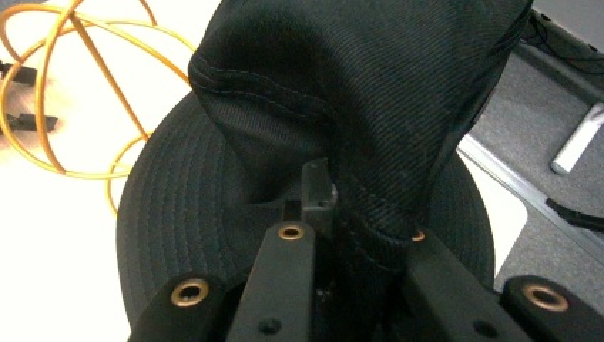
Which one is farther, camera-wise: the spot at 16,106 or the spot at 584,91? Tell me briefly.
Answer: Looks like the spot at 584,91.
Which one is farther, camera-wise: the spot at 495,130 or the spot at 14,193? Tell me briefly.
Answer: Looks like the spot at 495,130.
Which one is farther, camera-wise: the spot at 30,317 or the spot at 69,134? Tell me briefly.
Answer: Looks like the spot at 69,134.
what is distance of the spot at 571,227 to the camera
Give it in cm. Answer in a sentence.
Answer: It's roughly 128.1cm from the lens.
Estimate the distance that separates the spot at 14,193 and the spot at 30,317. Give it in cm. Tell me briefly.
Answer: About 15.4cm apart.
